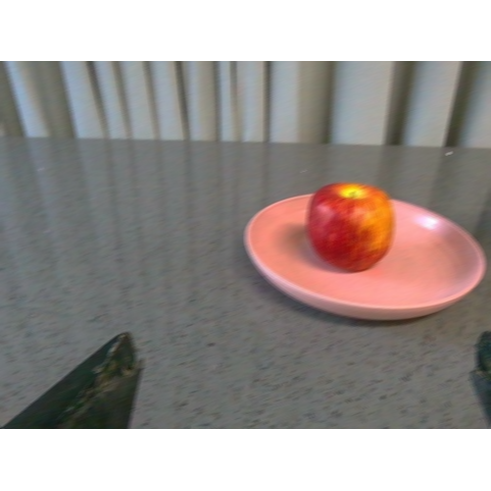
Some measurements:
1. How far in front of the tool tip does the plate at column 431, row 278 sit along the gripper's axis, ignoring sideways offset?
19.9 centimetres
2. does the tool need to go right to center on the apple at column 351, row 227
yes
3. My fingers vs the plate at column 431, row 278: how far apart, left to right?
right 12.9 centimetres
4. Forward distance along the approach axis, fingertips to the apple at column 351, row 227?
20.0 centimetres
